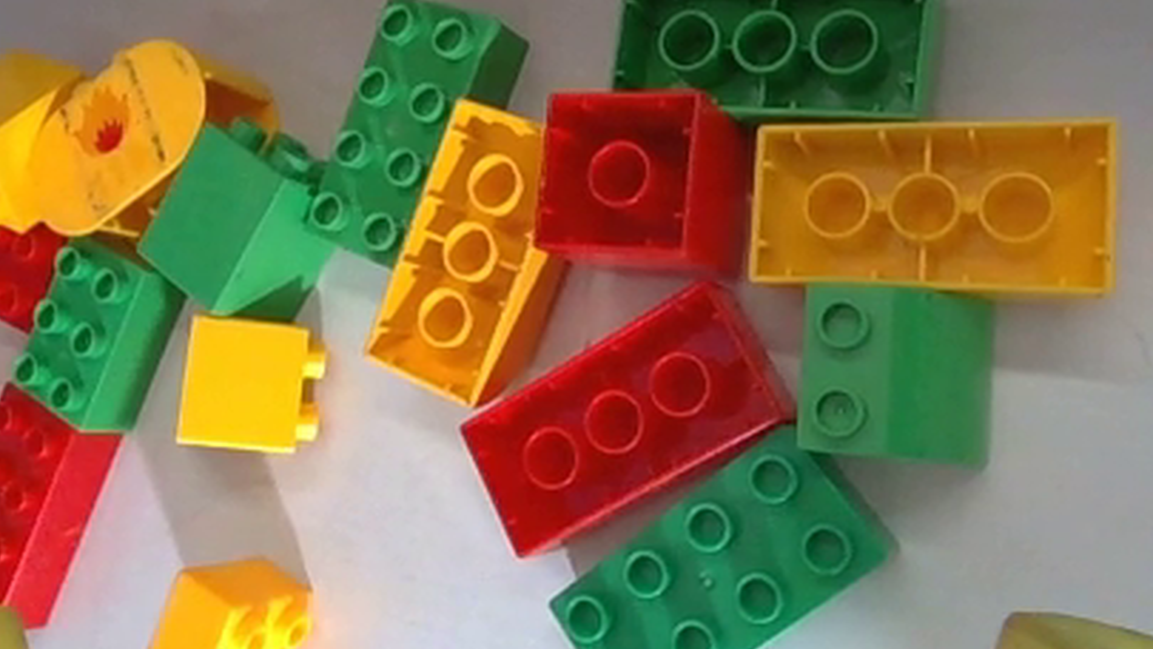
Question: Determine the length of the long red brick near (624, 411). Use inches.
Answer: ~2.6 inches

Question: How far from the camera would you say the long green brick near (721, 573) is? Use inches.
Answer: ~8.6 inches

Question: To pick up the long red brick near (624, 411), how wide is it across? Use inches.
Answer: ~1.3 inches

